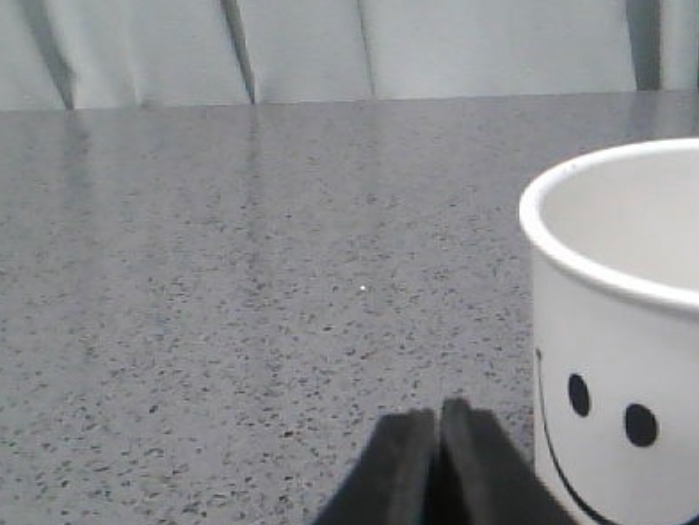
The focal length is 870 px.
Camera-wise, the surface at (136, 508) or the surface at (497, 31), which is closer? -> The surface at (136, 508).
Measure the surface at (216, 356) to the surface at (440, 234), straight line. -> 0.130m.
Identify the one closer to the camera: the surface at (216, 356) or the surface at (440, 234). -> The surface at (216, 356).
For this photo, is the surface at (289, 369) or the surface at (43, 257) closer to the camera? -> The surface at (289, 369).
For this image, determine the depth of the surface at (422, 379). -> 0.283m.
